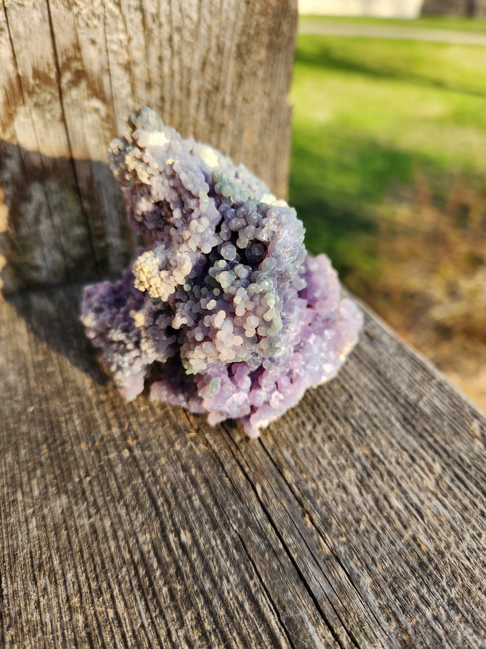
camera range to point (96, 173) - 19.5 cm
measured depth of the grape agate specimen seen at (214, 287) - 14.4 cm
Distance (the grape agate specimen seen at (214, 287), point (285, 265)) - 1.9 cm
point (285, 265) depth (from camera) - 14.0 cm
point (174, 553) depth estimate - 13.4 cm
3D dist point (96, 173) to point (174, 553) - 12.6 cm
